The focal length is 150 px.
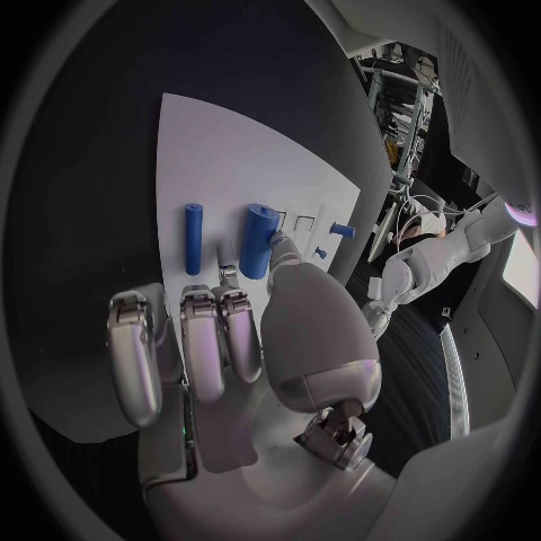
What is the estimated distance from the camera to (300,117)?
0.437 feet

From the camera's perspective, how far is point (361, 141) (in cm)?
22.7

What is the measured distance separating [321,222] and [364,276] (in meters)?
2.157

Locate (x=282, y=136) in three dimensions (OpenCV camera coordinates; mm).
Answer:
(16, -110, 133)

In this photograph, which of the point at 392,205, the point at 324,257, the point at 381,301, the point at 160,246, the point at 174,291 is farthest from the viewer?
the point at 392,205

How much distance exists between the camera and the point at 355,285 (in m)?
1.748

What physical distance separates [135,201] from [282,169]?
142mm

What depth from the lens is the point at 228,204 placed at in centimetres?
13.4

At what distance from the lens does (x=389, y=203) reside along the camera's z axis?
135.2 cm

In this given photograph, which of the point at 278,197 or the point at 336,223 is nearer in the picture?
the point at 278,197

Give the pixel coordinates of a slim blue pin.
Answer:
[194, 238]

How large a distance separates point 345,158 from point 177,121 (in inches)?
10.25

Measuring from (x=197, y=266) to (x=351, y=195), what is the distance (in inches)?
12.71

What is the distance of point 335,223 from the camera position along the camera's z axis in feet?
0.923

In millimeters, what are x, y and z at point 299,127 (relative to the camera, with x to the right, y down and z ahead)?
(36, -128, 139)

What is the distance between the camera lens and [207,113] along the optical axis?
8.4 cm

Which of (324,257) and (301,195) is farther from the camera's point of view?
(324,257)

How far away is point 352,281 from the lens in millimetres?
1795
